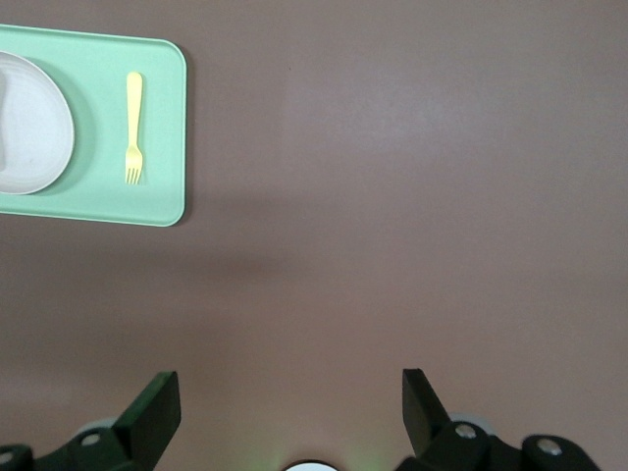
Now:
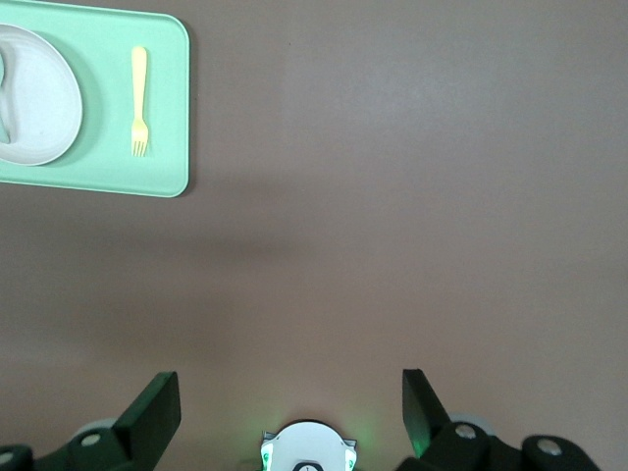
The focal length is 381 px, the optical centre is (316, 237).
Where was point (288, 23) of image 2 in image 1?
[289, 47]
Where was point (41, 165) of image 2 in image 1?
[30, 194]
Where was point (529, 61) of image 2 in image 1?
[535, 84]
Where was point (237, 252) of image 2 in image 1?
[236, 283]
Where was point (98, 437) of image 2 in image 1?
on the gripper
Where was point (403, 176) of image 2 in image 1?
[408, 202]
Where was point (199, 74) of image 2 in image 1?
[196, 99]
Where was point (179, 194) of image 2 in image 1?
[174, 223]
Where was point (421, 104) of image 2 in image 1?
[426, 128]
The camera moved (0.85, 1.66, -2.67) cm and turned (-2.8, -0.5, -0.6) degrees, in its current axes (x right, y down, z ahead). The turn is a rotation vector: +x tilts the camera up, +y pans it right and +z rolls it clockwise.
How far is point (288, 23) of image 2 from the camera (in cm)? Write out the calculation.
In image 1: (289, 47)
Lens distortion: small
Without the rotation = (289, 47) rotated by (2.8, 0.5, 0.6) degrees = (294, 23)
Shift in x = 294 − 288 = 6 px, too small to triangulate
Depth ≈ 54.4 cm
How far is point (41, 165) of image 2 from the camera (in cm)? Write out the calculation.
In image 1: (30, 194)
Lens distortion: small
Without the rotation = (30, 194) rotated by (2.8, 0.5, 0.6) degrees = (34, 172)
Shift in x = 34 − 41 = -7 px, too small to triangulate
Depth ≈ 60.6 cm
